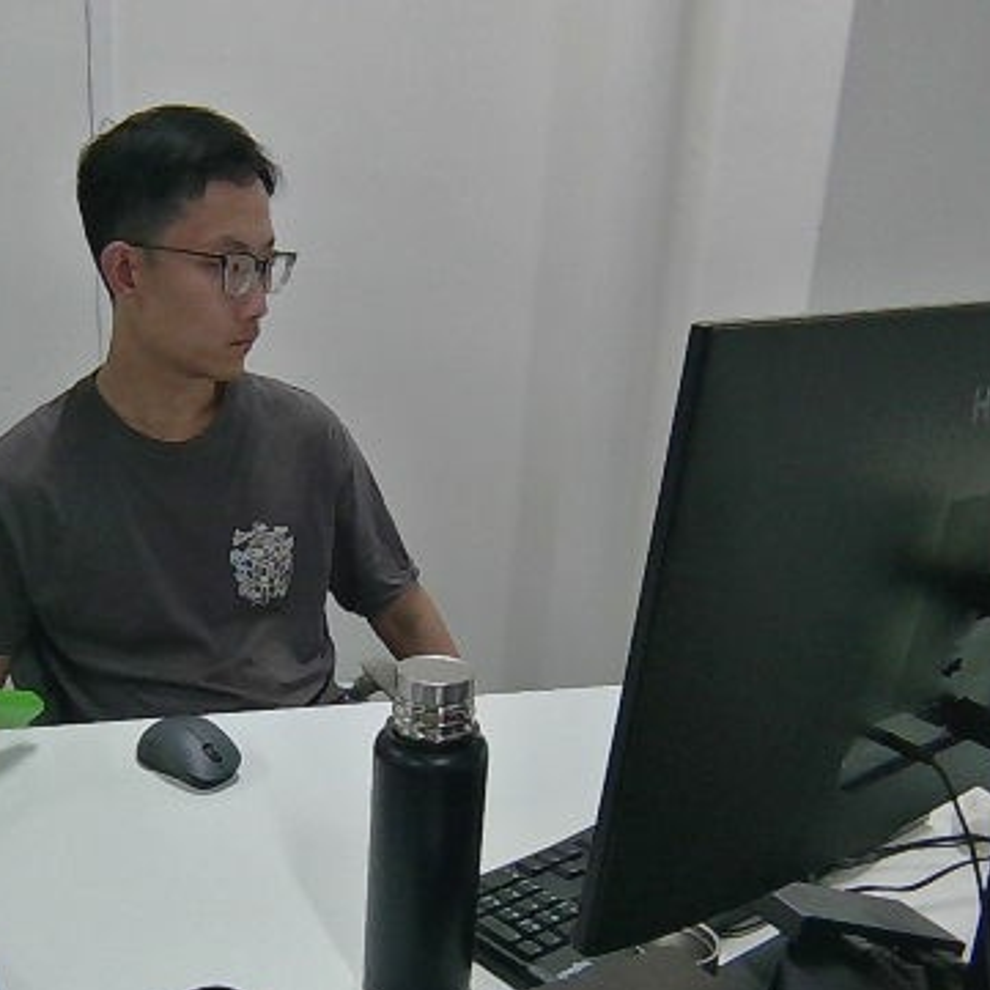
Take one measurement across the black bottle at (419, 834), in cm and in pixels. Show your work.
Physical size ≈ 6.5 cm
Edge pixels: (372, 832), (479, 838)
Apparent size = √((479 - 372)² + (838 - 832)²) = 107 px
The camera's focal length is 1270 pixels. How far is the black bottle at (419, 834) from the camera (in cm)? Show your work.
Distance = focal length · physical size / apparent size = 1270 · 6.5 / 107 = 77.1 cm
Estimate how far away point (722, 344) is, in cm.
51.2
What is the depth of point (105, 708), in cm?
146.7
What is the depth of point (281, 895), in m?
0.931
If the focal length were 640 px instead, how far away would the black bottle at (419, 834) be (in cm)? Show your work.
Distance = focal length · physical size / apparent size = 640 · 6.5 / 107 = 38.9 cm
